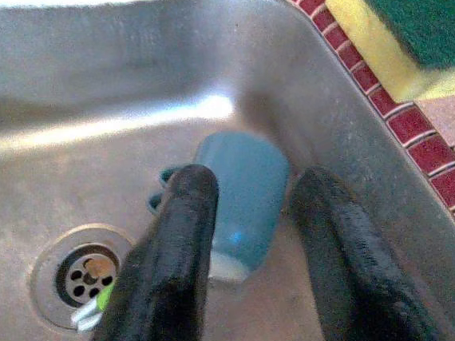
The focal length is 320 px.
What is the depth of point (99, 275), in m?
0.268
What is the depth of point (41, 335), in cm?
24.1
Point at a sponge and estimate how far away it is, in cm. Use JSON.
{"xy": [415, 29], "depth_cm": 17.1}
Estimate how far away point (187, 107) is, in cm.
32.3
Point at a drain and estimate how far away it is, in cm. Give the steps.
Location: (80, 265)
Opposite edges: (51, 247), (100, 290)
Apparent size = √((100 − 51)² + (290 − 247)²) = 65 px
Physical size ≈ 5.8 cm
Distance = focal length × physical size / apparent size = 320 × 5.8 / 65 = 28.6 cm
